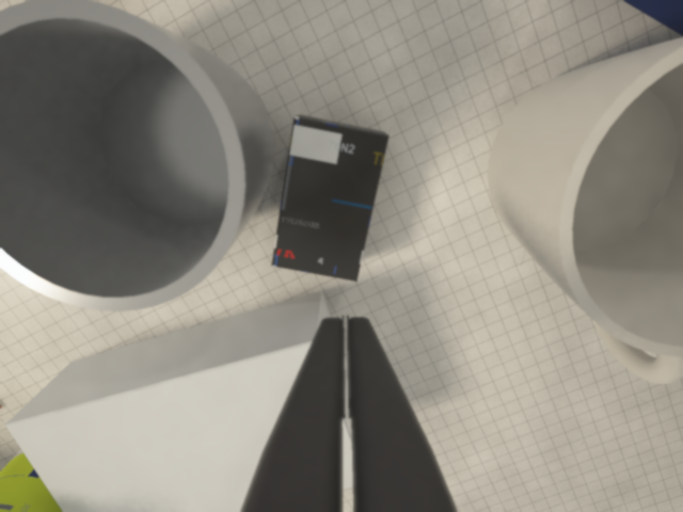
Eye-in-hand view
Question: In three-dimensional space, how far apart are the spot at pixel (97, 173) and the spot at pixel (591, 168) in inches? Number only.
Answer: 8.8

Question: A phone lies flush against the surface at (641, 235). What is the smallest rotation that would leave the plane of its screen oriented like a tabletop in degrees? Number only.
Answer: 85

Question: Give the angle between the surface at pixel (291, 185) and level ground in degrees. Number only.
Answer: 0

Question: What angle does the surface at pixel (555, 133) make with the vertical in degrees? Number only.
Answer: 3

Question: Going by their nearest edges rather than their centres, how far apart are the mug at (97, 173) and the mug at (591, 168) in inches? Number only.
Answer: 3.6

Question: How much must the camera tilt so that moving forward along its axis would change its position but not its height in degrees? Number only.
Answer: 71

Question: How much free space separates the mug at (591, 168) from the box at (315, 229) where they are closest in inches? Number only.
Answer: 1.9

